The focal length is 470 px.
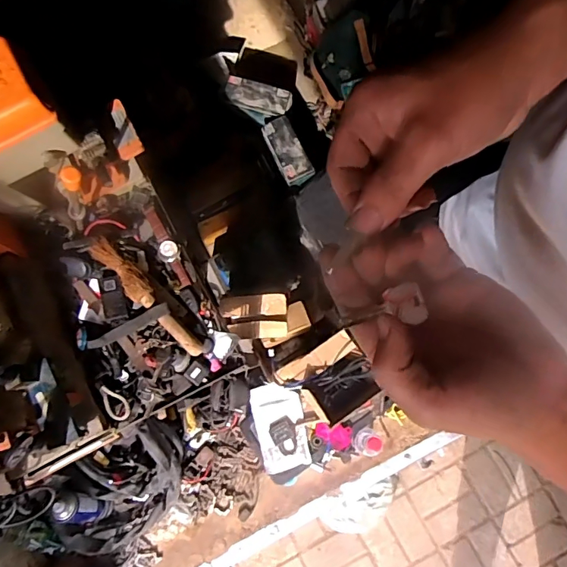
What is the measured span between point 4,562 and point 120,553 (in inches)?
10.36

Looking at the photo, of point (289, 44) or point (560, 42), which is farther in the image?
point (289, 44)

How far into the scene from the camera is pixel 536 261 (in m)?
0.30

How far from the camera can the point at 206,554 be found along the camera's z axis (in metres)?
1.19

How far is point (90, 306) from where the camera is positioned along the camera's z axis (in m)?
0.76

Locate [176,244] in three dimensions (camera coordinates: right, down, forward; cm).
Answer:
(-18.2, -6.7, 79.7)

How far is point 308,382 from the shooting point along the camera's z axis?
92.3 cm

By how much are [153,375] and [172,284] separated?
0.498 ft

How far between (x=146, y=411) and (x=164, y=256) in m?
0.26

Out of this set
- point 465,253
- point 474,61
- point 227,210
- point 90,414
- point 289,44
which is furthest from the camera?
point 289,44

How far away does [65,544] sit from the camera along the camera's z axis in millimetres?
1090

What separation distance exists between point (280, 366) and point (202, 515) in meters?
0.51

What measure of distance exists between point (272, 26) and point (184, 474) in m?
1.34

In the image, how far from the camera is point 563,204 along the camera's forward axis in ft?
0.89

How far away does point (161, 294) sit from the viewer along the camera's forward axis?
774 mm

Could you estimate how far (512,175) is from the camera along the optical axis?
31.6 cm

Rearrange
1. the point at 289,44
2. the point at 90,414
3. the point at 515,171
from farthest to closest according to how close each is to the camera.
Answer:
the point at 289,44, the point at 90,414, the point at 515,171

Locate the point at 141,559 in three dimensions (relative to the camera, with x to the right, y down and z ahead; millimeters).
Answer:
(-361, 701, 1184)

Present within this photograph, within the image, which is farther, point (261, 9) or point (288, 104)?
point (261, 9)

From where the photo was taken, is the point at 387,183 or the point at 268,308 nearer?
the point at 387,183

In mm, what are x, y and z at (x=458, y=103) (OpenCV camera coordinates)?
(81, -84, 216)

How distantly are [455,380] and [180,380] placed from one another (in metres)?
0.60

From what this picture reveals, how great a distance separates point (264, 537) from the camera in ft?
3.96
